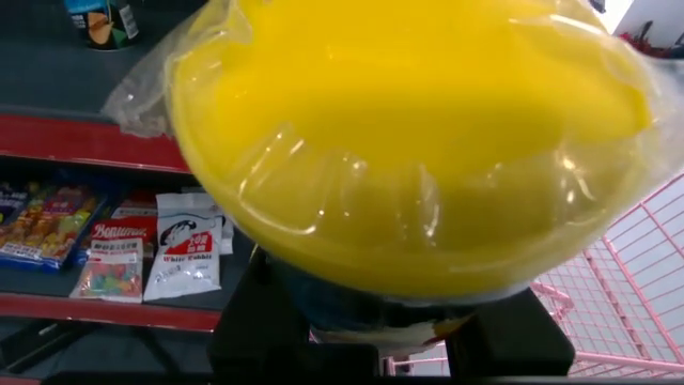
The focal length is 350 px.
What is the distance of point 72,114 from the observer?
1.104 ft

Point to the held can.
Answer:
(416, 139)

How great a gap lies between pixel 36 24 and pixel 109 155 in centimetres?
31.7

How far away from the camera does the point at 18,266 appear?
26.11 inches

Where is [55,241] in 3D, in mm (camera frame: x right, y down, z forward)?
(-551, 93, 679)

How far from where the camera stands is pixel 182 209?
2.371 ft

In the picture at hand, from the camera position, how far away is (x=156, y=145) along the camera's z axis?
335 millimetres

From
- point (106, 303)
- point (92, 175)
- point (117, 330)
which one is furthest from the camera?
point (117, 330)

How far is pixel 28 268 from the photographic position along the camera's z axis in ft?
2.176

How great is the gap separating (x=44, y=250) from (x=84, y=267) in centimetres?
8.6

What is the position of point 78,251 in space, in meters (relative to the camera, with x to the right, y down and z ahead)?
(-0.511, 0.115, 0.685)

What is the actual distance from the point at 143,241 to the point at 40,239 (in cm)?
20.1

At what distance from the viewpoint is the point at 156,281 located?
0.654m

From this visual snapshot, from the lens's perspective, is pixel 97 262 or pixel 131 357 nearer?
pixel 97 262

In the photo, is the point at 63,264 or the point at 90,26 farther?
the point at 63,264

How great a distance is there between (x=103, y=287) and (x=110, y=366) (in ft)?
1.425

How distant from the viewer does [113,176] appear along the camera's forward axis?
80.3cm

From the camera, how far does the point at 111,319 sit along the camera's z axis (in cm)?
65.1
